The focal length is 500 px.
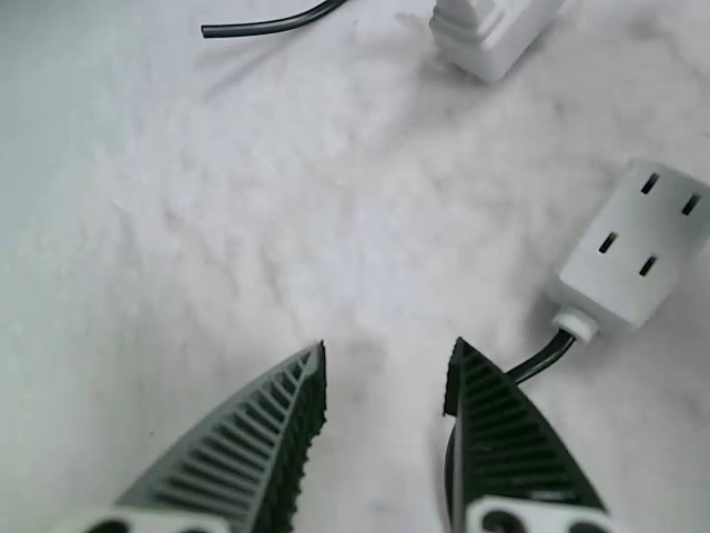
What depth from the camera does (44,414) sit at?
19.4cm

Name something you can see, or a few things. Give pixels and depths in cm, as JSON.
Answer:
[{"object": "outlet block", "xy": [632, 261], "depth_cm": 13.7}]

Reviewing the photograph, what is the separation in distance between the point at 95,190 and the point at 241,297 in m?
0.09

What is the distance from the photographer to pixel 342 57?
0.670 feet

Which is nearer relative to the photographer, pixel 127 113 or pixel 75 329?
pixel 75 329

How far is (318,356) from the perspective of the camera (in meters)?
0.12

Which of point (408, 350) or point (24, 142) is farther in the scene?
point (24, 142)

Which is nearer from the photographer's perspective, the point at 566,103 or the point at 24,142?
the point at 566,103

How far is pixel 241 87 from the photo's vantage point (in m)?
0.21

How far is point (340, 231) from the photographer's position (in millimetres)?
183

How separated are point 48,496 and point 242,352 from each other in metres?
0.09

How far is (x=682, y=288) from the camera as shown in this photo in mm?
150

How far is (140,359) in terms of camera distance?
0.19 meters

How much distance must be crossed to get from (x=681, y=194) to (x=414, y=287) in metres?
0.08

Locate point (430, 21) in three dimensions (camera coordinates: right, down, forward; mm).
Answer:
(26, -86, 177)

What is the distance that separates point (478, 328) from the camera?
0.530 ft

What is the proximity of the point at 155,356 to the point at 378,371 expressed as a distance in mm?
86

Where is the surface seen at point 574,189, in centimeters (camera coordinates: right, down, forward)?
(7.2, -2.6, 16.6)
